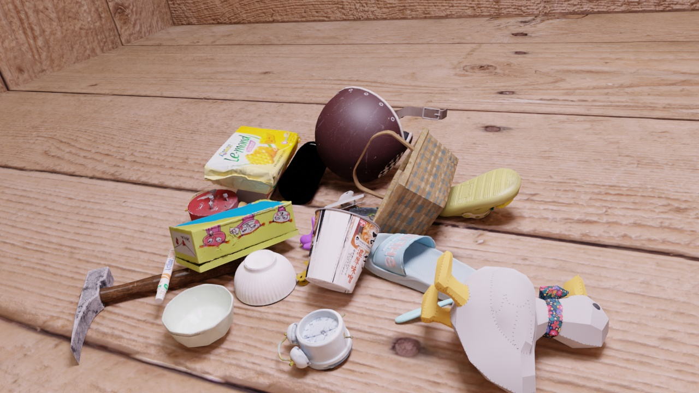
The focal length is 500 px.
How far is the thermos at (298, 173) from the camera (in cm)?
124.1
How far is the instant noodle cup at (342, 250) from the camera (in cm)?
89.0
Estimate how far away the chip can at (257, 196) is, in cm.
124.4
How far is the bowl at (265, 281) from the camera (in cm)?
93.1
